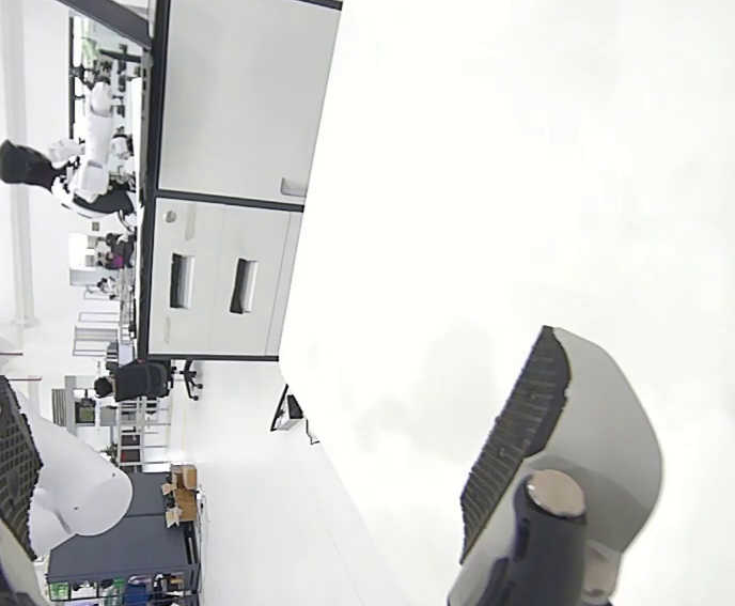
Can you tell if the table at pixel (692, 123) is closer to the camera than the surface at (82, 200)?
Yes.
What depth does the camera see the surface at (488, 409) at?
0.399 m.
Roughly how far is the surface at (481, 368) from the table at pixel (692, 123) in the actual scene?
0.207 m.
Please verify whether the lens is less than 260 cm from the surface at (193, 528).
No.
